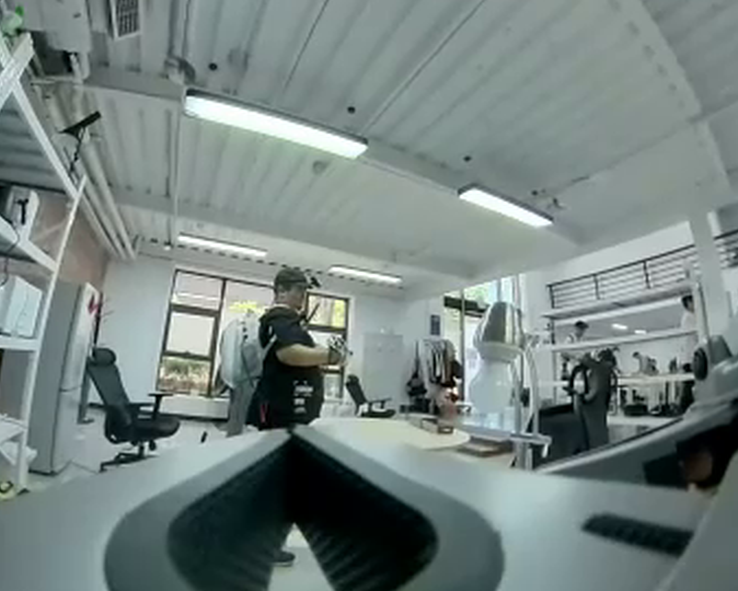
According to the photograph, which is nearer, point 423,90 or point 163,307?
point 423,90

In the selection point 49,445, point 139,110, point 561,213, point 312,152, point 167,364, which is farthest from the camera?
point 167,364

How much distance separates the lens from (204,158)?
2.699m

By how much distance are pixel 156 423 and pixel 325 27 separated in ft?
10.438

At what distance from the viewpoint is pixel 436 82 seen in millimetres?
2013

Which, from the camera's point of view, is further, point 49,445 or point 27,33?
point 49,445

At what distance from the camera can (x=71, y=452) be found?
1.919 m

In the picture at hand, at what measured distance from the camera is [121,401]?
2.248m

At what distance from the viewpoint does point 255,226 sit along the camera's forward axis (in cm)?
394.6

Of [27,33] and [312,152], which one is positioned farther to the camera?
[312,152]

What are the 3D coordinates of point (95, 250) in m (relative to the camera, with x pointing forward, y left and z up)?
(3.483, 3.674, 0.566)

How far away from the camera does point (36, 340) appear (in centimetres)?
111.5

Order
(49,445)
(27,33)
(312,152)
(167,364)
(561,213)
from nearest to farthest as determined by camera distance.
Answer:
(27,33), (49,445), (312,152), (561,213), (167,364)

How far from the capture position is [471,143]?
8.752 ft

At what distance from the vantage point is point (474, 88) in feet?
6.789

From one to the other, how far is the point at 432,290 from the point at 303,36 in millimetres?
4420

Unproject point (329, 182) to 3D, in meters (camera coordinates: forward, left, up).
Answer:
(3.260, 0.380, 1.160)

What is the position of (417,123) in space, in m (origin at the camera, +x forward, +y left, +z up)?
(2.427, -0.417, 1.330)

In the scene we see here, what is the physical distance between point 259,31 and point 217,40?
0.276 metres

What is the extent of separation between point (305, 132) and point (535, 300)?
5.829 meters

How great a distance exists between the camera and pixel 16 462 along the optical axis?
98.7cm

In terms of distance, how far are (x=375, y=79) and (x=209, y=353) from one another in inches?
175.15

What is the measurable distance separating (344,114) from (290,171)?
95.5 cm
